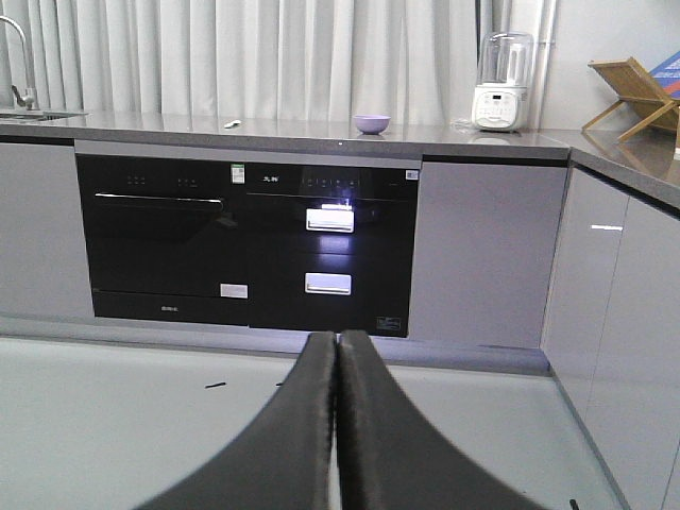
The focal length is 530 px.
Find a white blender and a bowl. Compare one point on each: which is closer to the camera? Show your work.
White blender: at (503, 82), depth ≈ 201.2 cm
Bowl: at (372, 122), depth ≈ 180.1 cm
Depths: 180.1 < 201.2
Closer: bowl
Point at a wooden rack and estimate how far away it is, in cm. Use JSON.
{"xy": [638, 90], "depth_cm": 190.0}
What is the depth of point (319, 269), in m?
1.85
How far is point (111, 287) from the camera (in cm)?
194.0
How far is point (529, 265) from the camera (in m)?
1.77
